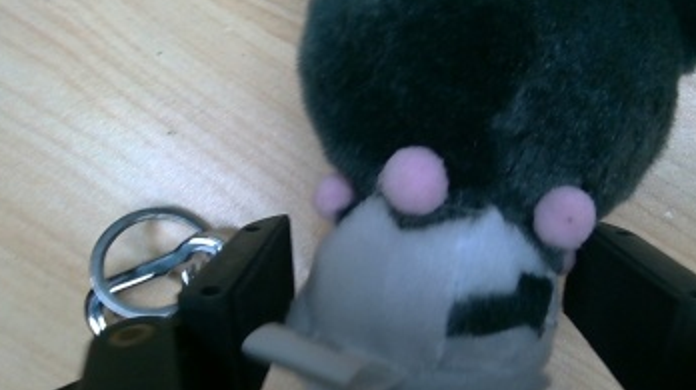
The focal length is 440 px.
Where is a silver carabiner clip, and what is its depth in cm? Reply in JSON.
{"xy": [187, 253], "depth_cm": 11.7}
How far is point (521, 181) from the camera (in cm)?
7.3
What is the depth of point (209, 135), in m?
0.117
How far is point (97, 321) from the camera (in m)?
0.122
